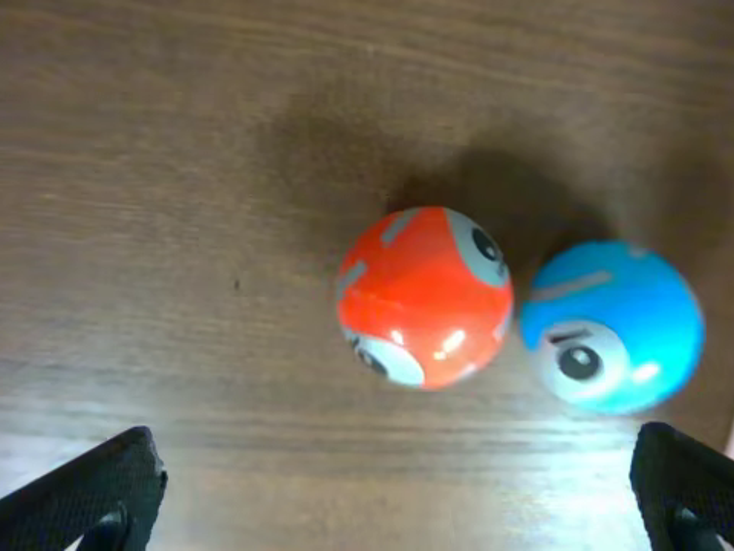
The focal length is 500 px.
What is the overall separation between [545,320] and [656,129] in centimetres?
9.3

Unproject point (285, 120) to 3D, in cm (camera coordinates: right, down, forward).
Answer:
(-2.9, -5.7, 18.4)

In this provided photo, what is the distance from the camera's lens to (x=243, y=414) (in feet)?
0.71

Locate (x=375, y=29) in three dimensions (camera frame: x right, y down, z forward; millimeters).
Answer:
(3, -87, 175)

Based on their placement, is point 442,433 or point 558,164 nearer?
point 558,164

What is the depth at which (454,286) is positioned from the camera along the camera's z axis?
0.14 metres

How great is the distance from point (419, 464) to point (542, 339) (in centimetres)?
9.9

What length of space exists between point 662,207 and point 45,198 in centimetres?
23.9

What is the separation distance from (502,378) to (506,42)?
13.5 centimetres

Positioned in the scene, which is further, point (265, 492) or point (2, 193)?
point (265, 492)

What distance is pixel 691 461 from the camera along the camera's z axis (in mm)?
74

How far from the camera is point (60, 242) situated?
0.646ft

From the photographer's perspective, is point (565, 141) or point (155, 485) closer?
point (155, 485)

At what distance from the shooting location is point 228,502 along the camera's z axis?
231mm

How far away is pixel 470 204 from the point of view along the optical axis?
0.628 feet

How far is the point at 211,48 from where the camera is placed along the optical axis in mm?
177

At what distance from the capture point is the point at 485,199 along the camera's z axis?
0.626 feet

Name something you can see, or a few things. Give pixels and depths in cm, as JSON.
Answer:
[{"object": "orange ball", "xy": [424, 299], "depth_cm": 14.3}, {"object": "blue ball", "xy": [613, 325], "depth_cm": 14.5}]
